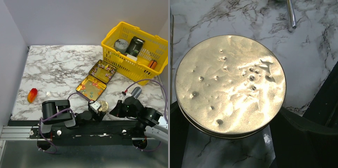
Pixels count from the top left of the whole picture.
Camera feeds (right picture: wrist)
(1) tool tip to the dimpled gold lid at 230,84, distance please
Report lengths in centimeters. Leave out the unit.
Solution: 5.5
